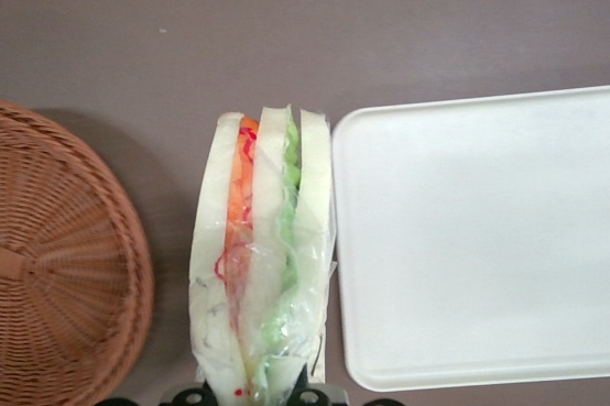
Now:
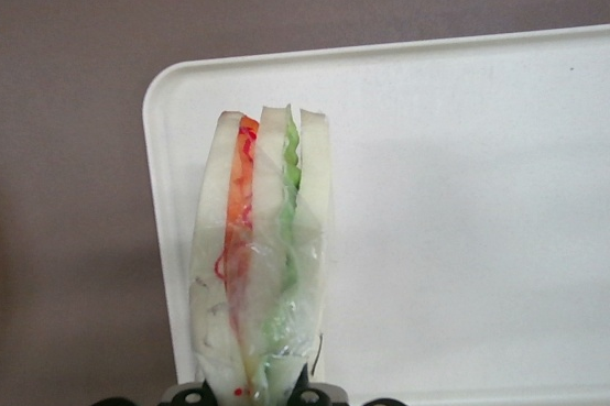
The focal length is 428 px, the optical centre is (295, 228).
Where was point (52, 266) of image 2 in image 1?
hidden
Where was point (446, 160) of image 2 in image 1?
[557, 178]
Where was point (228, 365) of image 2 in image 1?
moved
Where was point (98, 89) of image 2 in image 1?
hidden
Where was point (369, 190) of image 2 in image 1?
[497, 202]
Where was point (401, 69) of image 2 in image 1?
[525, 110]
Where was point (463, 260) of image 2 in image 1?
[568, 254]
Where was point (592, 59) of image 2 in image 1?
out of view
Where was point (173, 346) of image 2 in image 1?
[337, 326]
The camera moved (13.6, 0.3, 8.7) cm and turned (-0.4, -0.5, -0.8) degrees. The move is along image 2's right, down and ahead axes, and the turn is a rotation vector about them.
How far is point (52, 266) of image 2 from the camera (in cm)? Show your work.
Same point in image 1: hidden, so can't triangulate
Depth: about 31.9 cm
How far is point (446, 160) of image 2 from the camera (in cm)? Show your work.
Same point in image 1: (557, 178)
Lens distortion: small
Without the rotation = (557, 178) rotated by (0.4, 0.5, 0.8) degrees = (563, 178)
Disparity in x = 563 - 446 = 117 px
Pixels from centre = 563 - 295 = 268 px
Depth = (focal length * move right - pixels from centre * move ahead) / disparity = (428 * 13.6 - 268 * 8.7) / 117 = (5820.8 - 2331.6) / 117 = 3489.2 / 117 = 29.8 cm
